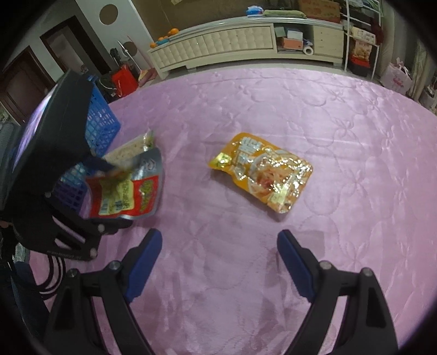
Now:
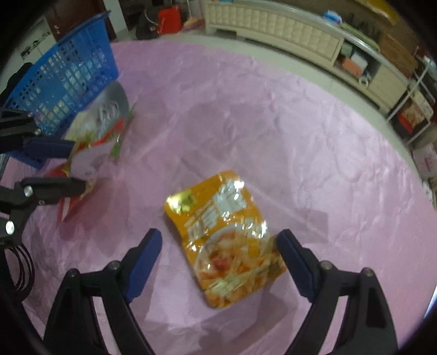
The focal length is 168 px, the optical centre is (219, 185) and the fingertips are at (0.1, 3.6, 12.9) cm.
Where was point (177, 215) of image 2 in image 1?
[222, 167]
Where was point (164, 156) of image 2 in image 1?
[192, 147]
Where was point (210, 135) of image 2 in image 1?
[216, 123]
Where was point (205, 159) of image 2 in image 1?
[221, 134]
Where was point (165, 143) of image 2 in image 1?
[188, 140]
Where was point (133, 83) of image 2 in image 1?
[138, 123]
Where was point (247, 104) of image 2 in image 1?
[229, 98]
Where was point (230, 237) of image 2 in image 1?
[263, 163]
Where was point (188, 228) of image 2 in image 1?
[233, 170]
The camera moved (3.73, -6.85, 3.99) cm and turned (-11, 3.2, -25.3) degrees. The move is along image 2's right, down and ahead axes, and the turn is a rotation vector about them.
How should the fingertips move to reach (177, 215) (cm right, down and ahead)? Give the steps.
In image 1: (222, 167)
Lens distortion: small
Corrected for the turn = (222, 167) rotated by (11, -3.2, 25.3) degrees = (228, 135)
Shift in y = 135 - 215 = -80 px
Pixels from centre = 135 - 185 = -50 px
Depth = (focal length × move down - pixels from centre × move ahead) / shift = (168 × (-6.85) - (-50) × 3.99) / (-80) = (-1150.8 - (-199.5)) / (-80) = -951.3 / (-80) = 11.9 cm
Right of the camera = (x - centre x) × depth / focal length = (177 - 219) × 11.9 / 168 = -3.0 cm
Down from the camera = (y - centre y) × depth / focal length = (215 - 185) × 11.9 / 168 = 2.1 cm
Offset = (right, down, depth) - fingertips = (-3.0, 2.1, 11.9) - (0.1, 3.6, 12.9) = (-3.1, -1.5, -1.0) cm
Is that point where the fingertips would close? maybe
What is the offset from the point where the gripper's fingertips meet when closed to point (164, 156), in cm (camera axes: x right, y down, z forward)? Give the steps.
In image 1: (192, 147)
Lens distortion: small
Corrected for the turn = (192, 147) rotated by (11, -3.2, 25.3) degrees = (208, 101)
Shift in y = 101 - 156 = -55 px
Pixels from centre = 101 - 185 = -84 px
Depth = (focal length × move down - pixels from centre × move ahead) / shift = (168 × (-6.85) - (-84) × 3.99) / (-55) = (-1150.8 - (-335.16)) / (-55) = -815.64 / (-55) = 14.8 cm
Right of the camera ≈ -5.1 cm
Down from the camera ≈ -2.7 cm
Offset = (right, down, depth) - fingertips = (-5.1, -2.7, 14.8) - (0.1, 3.6, 12.9) = (-5.2, -6.3, 1.9) cm
Is that point where the fingertips would close? no
